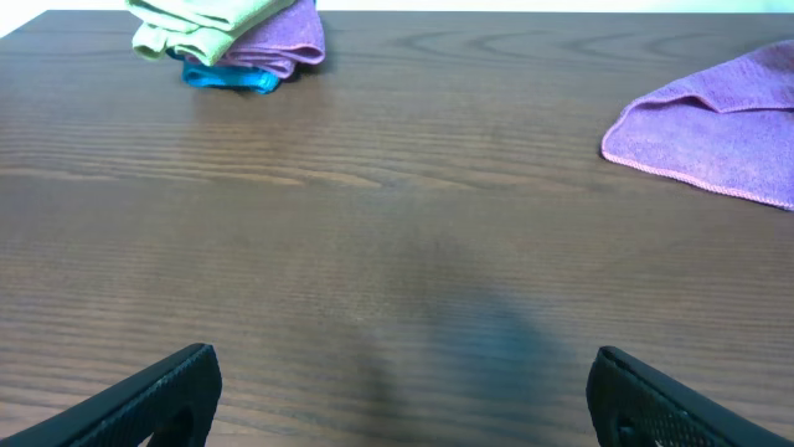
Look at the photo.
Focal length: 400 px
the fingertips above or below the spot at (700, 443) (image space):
above
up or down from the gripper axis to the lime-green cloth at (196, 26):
up
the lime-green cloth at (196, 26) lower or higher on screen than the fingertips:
higher
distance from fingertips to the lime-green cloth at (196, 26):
357 millimetres
